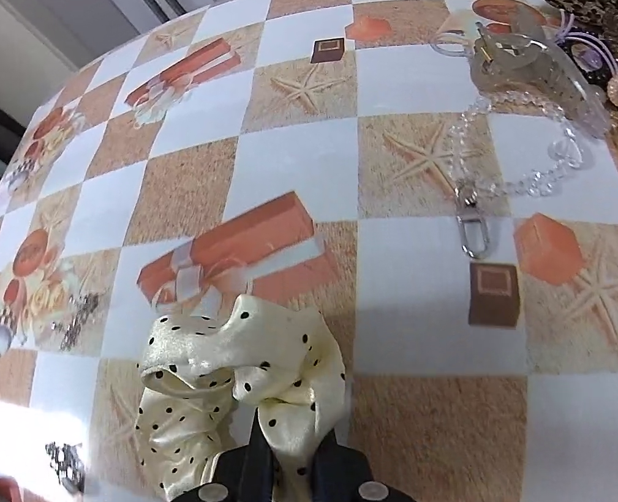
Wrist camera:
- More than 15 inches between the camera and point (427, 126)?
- No
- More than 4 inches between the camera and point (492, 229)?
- Yes
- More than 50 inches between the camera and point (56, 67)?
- No
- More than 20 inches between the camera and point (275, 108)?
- No
